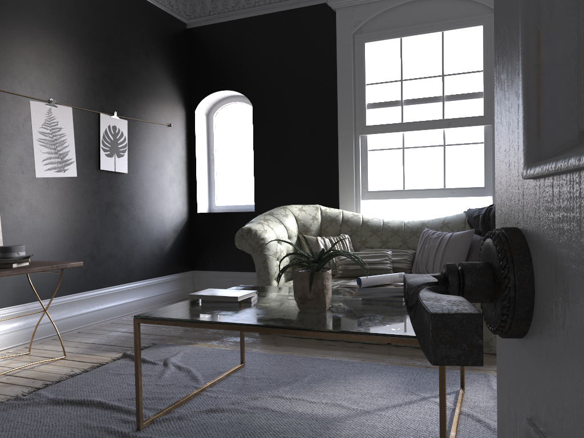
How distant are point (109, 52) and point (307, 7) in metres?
2.30

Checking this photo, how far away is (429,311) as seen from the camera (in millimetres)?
209

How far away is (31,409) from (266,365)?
4.69ft

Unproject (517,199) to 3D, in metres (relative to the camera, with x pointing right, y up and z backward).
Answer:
(0.16, 0.02, -0.35)

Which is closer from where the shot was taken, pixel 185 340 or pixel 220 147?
pixel 185 340

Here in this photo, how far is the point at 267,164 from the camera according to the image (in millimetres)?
6170

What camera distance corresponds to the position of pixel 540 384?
31cm

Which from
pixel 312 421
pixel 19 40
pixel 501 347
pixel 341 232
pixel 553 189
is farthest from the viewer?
pixel 341 232

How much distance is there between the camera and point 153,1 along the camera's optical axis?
5871 mm

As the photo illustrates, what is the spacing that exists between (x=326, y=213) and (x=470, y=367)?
7.41 feet

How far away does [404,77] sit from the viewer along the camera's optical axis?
17.8 ft

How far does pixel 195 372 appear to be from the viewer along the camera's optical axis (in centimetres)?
331

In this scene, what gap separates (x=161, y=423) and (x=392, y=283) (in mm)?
1411

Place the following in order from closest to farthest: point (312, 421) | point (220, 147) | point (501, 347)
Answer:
1. point (501, 347)
2. point (312, 421)
3. point (220, 147)

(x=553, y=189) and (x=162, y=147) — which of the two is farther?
(x=162, y=147)

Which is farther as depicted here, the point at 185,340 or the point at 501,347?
the point at 185,340

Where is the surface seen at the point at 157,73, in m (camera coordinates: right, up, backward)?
(-1.59, 1.84, -5.96)

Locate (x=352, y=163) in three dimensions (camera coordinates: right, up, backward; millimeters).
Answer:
(675, 730, -5620)

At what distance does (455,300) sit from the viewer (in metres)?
0.23

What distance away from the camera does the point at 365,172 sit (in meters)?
5.65

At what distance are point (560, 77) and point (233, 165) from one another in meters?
6.53

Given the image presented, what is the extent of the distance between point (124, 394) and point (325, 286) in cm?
143

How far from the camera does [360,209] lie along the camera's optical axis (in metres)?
5.64
